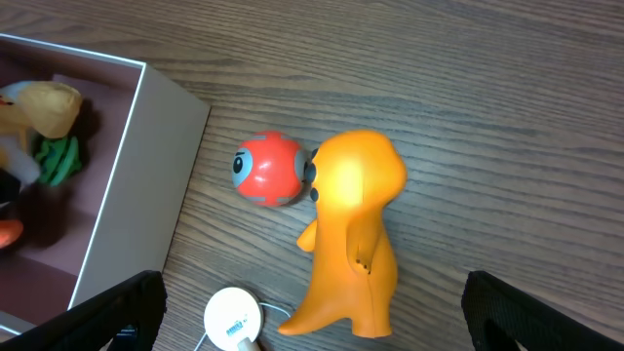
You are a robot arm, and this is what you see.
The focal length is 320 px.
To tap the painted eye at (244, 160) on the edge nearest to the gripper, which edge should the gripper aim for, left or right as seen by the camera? Right
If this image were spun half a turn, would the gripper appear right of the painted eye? No
